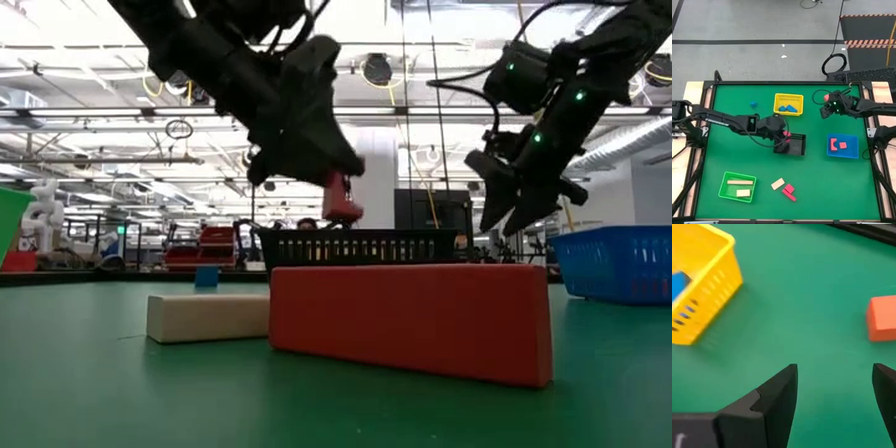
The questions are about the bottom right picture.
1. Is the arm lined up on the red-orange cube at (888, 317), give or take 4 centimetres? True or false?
false
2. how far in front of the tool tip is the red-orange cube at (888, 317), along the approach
6.5 centimetres
